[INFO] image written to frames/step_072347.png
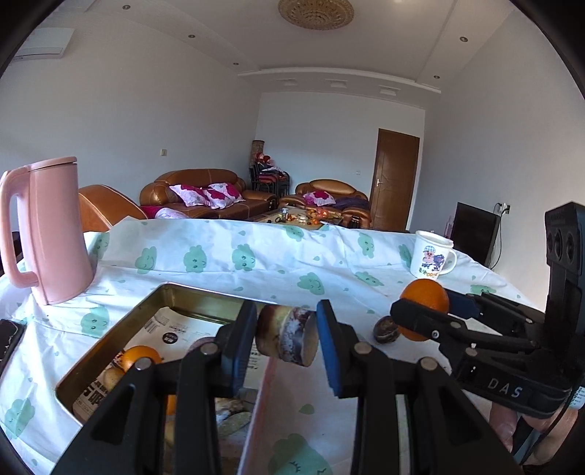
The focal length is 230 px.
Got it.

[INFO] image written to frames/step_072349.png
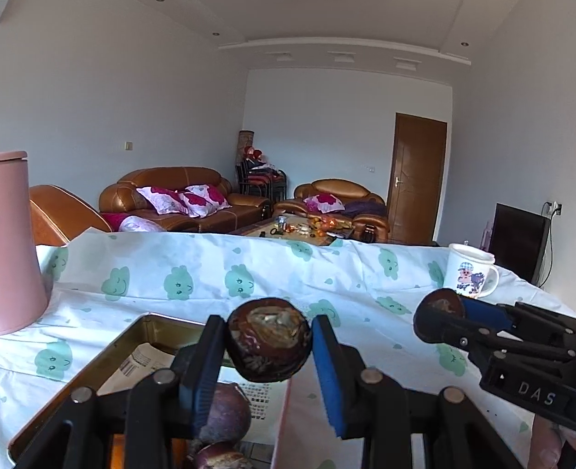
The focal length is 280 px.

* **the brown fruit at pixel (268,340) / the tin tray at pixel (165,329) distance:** 189mm
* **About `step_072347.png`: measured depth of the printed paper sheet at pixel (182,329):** 233mm
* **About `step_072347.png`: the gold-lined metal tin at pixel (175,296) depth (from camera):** 252mm
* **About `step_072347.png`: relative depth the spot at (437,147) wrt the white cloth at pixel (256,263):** 2378mm
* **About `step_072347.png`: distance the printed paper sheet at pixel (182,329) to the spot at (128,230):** 265mm
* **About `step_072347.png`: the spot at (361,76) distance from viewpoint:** 2734mm
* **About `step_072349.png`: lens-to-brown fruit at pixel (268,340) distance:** 103mm
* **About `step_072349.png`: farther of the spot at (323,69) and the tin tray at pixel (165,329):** the spot at (323,69)
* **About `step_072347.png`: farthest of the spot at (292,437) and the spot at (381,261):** the spot at (381,261)
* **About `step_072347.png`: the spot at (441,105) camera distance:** 2404mm
